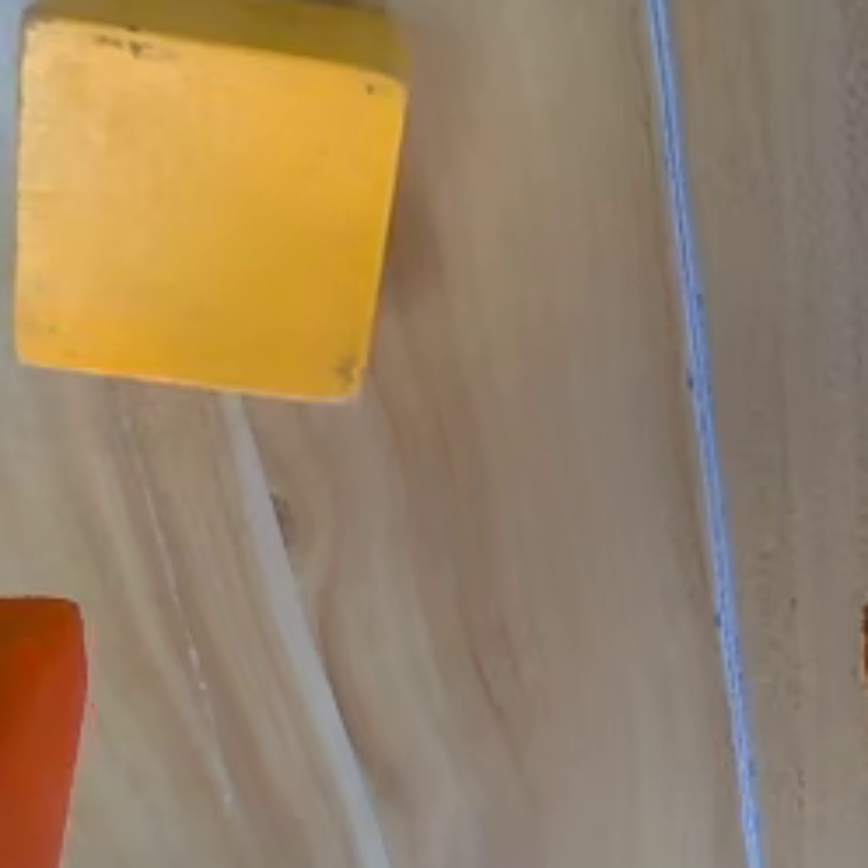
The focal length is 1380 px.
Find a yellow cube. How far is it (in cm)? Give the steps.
Location: (211, 131)
Opposite edges: (18, 159), (389, 207)
Apparent size = √((389 - 18)² + (207 - 159)²) = 374 px
True size ≈ 3.9 cm
Depth = focal length · true size / apparent size = 1380 · 3.9 / 374 = 14.4 cm
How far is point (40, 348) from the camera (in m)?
0.15
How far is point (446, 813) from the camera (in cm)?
24.1
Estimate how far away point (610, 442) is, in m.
0.21
